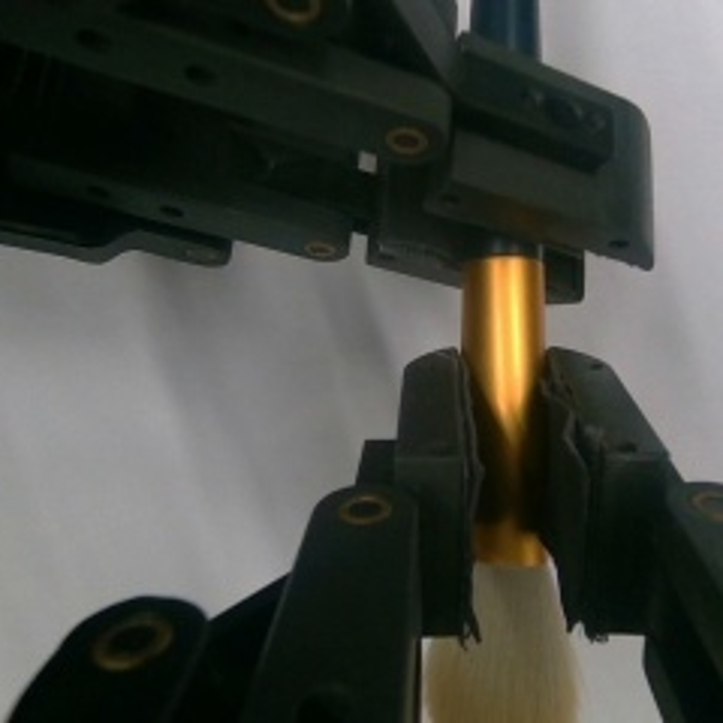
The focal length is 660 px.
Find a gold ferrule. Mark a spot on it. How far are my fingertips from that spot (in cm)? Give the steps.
Where the fingertips would meet: pixel (499, 399), depth ≈ 11.2 cm
Gold ferrule: pixel (504, 326), depth ≈ 8.8 cm
Forward = object depth − fingertip depth = 8.8 − 11.2 = -2.4 cm
Right of the fingertips ≈ -0.1 cm
Down from the fingertips ≈ -1.1 cm
Straight-line distance = √(forward² + right² + down²) = √((-2.4)² + (-0.1)² + (-1.1)²) = 2.6 cm
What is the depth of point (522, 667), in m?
0.084
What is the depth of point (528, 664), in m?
0.084
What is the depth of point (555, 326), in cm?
16.2
